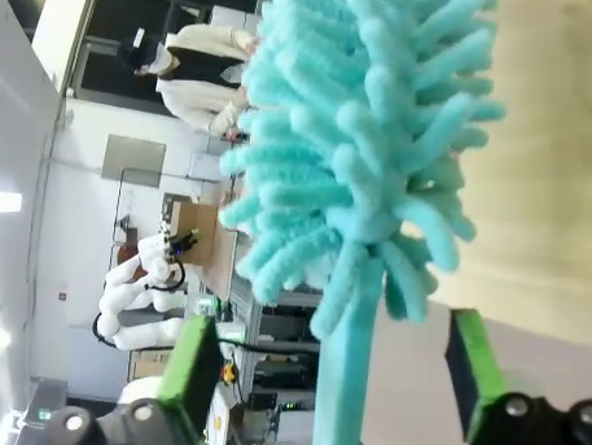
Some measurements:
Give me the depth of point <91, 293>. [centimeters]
The z-distance from the camera to point <91, 293> is 599 cm.

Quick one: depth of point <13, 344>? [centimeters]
In this image, the depth of point <13, 344> is roughly 479 cm.

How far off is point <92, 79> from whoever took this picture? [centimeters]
From the viewpoint of this photo, point <92, 79> is 569 cm away.

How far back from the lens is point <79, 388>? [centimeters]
The depth of point <79, 388> is 585 cm.

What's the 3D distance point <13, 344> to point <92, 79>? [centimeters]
The straight-line distance between point <13, 344> and point <92, 79> is 351 cm.

